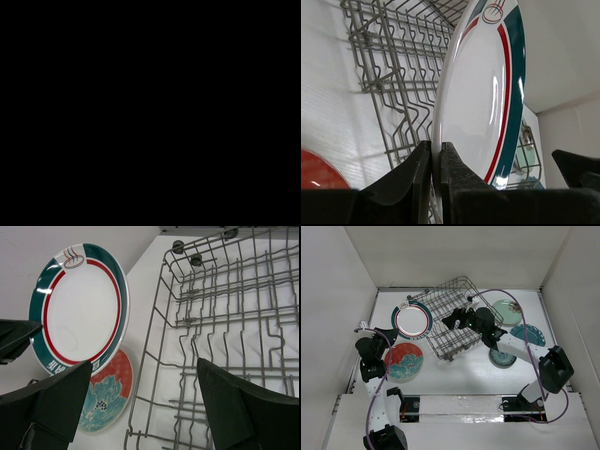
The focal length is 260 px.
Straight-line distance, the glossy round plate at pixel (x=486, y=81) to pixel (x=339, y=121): 221mm.
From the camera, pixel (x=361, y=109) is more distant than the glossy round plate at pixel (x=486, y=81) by 151mm.
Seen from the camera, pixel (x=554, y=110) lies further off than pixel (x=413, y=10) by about 514mm.
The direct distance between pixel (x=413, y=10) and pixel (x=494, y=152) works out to 416mm.
